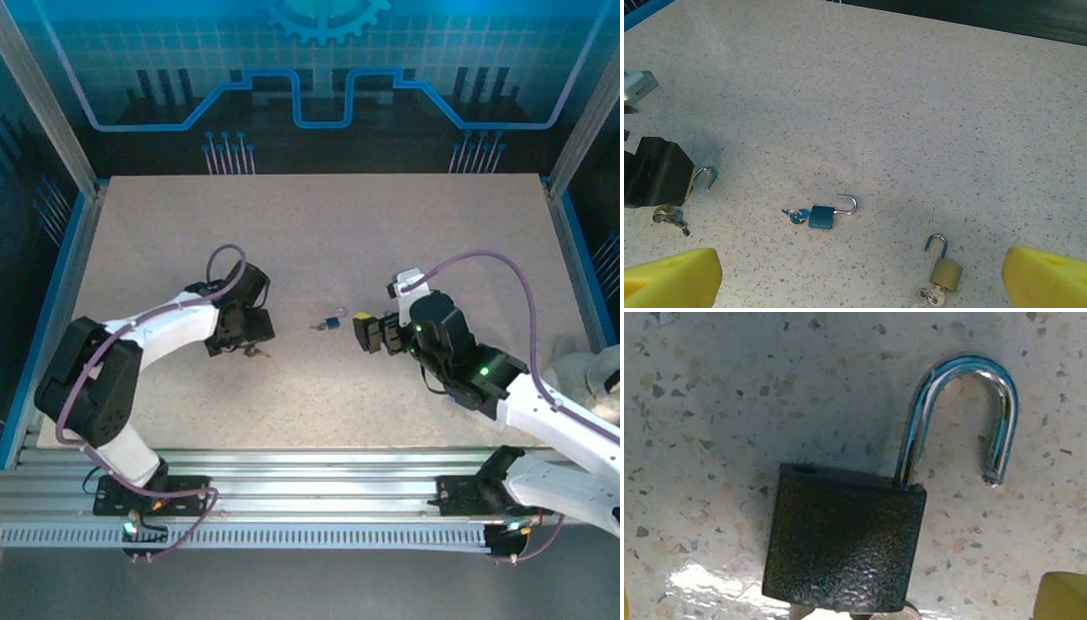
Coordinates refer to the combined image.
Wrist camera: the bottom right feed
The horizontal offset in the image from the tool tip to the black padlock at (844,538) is 0.3 centimetres right.
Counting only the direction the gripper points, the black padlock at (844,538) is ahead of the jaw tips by 1.4 centimetres.
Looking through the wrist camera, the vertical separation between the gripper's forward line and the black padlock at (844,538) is 0.2 centimetres up.
